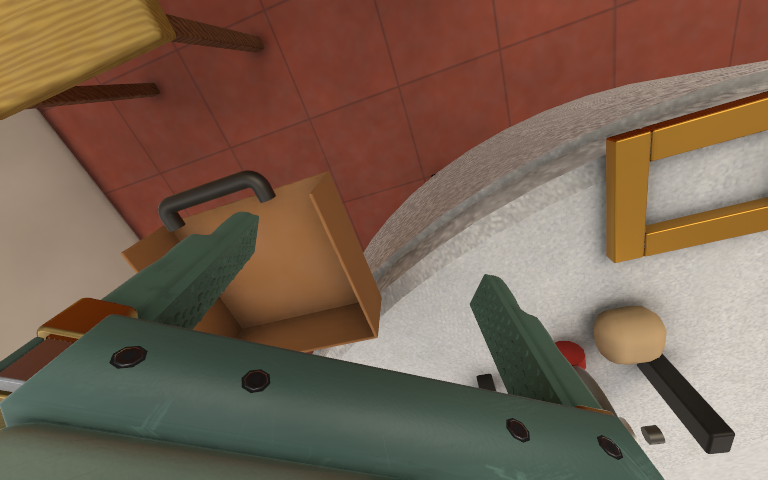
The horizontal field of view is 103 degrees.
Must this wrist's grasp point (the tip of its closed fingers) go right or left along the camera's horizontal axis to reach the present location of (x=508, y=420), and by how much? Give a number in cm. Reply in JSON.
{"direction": "right", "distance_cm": 3.1}

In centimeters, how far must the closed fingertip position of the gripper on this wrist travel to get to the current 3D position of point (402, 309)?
21.7

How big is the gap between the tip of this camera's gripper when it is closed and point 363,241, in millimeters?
1056

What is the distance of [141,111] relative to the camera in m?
1.018

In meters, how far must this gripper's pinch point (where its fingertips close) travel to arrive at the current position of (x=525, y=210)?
0.205

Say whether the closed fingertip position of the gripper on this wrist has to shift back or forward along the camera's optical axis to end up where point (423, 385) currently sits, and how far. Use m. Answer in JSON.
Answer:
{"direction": "back", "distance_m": 0.089}

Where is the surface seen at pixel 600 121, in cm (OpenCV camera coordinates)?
(22.4, -12.3, 32.1)

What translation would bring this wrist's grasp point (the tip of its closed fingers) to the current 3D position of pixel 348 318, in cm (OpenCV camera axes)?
(-3.2, 7.1, 17.4)

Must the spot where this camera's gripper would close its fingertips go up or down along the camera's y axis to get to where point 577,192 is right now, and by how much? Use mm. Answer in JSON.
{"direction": "up", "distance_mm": 54}

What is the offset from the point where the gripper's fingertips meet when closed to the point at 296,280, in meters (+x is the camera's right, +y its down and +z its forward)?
(-0.089, 0.033, 0.183)

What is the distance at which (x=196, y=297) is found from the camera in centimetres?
9.4

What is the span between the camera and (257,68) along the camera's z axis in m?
0.939

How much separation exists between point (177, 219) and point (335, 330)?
17.5cm

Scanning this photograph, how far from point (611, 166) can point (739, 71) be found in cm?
19.7

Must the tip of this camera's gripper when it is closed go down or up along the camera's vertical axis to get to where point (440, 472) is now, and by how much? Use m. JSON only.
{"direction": "down", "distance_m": 0.026}

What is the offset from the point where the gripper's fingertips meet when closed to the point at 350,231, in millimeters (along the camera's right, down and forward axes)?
(-26, -19, 140)

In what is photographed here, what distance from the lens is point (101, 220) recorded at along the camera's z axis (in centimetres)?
112.5

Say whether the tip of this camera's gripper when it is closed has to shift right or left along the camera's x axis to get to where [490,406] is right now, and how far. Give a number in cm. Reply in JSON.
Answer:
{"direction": "right", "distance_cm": 2.8}

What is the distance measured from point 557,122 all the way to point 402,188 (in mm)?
714

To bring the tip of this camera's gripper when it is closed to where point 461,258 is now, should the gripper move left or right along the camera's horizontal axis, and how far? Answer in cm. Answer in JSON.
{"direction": "right", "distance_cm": 8.6}
